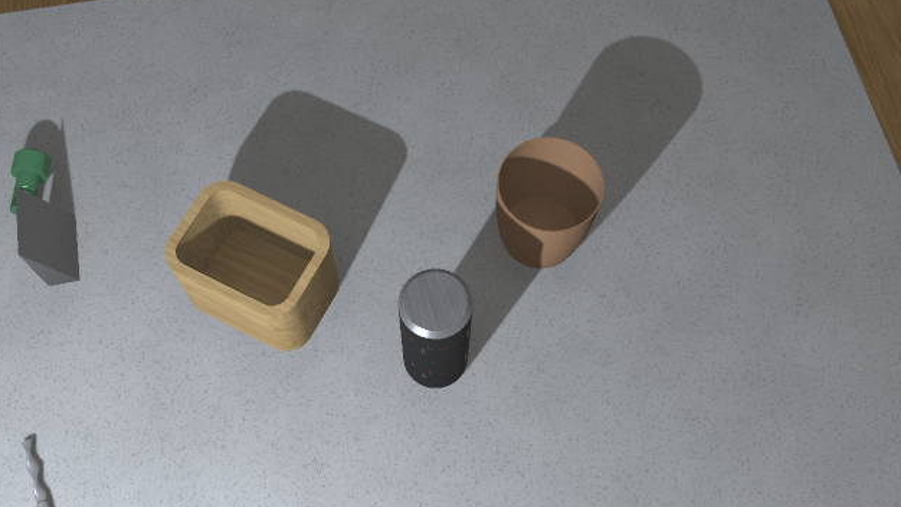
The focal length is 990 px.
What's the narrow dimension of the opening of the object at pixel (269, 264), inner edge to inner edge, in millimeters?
71 mm
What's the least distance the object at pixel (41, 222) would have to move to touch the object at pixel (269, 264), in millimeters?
95 mm
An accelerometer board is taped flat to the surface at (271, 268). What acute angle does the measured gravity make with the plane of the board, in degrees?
90 deg
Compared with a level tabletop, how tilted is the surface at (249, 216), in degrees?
90 deg
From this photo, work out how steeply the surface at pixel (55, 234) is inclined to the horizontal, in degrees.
69 deg
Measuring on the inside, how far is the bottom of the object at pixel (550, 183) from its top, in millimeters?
89 mm
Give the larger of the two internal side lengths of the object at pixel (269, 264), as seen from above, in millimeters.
99 mm
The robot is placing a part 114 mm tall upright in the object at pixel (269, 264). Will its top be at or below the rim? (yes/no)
no
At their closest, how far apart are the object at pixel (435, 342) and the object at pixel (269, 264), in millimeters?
75 mm
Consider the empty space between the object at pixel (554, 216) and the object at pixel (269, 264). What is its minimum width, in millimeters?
136 mm
